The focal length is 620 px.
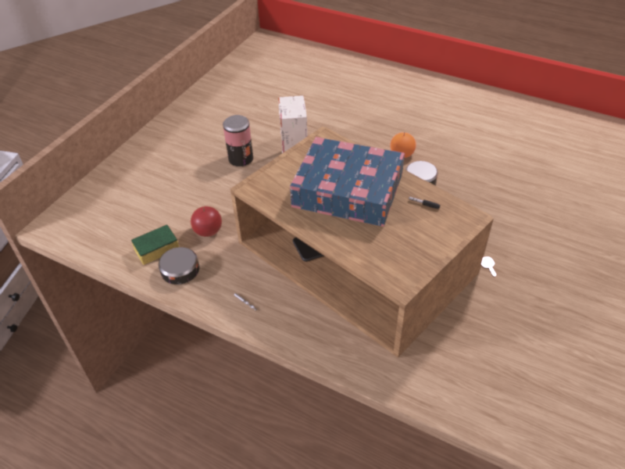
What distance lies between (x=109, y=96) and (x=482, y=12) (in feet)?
7.125

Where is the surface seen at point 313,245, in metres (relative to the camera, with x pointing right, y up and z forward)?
(0.002, -0.020, 1.184)

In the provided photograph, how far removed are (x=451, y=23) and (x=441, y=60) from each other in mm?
1881

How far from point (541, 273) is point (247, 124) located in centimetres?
77.2

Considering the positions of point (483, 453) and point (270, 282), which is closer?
point (483, 453)

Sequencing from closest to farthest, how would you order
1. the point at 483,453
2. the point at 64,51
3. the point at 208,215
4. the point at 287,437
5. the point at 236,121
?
1. the point at 483,453
2. the point at 208,215
3. the point at 236,121
4. the point at 287,437
5. the point at 64,51

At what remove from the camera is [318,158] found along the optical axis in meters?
1.269

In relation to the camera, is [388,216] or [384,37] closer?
[388,216]

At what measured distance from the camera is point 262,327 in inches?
49.41

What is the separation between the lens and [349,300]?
1282 mm

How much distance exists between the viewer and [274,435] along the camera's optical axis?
185.1 cm

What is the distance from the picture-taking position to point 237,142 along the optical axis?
1.542 metres

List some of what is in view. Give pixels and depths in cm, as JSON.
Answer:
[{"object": "sponge", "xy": [155, 244], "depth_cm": 137.4}]

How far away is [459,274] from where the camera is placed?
1.235m

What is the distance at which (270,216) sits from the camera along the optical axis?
124.3 cm

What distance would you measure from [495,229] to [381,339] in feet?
1.378

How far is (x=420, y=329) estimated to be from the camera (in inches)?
47.97

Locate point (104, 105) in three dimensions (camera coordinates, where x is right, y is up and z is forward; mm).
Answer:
(-535, 332, 1589)
